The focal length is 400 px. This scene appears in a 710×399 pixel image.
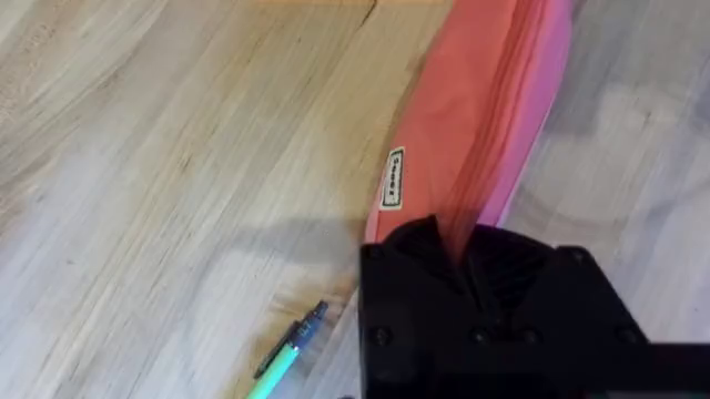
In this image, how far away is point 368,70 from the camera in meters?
0.295

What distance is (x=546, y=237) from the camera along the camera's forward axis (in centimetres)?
27.1

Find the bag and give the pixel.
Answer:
[488,111]

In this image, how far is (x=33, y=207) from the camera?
282 mm

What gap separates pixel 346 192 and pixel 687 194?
231mm

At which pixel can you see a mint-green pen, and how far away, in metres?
[286,360], 0.251 metres

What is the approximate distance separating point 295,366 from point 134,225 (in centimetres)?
14.5

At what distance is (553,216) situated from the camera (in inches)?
10.76

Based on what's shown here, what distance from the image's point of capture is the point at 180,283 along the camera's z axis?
0.270m

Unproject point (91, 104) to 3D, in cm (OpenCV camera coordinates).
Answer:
(-19.0, -7.3, 29.5)

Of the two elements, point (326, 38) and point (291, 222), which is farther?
point (326, 38)

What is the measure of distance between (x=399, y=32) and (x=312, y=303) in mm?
205

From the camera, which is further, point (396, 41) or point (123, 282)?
point (396, 41)

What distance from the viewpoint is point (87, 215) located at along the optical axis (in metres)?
0.280

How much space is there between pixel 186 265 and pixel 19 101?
17.9 cm

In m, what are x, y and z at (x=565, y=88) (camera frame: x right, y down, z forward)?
(0.153, -0.083, 0.289)

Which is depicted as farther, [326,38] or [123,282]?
[326,38]

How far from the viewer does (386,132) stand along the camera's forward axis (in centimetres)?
28.6

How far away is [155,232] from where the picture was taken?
277 millimetres
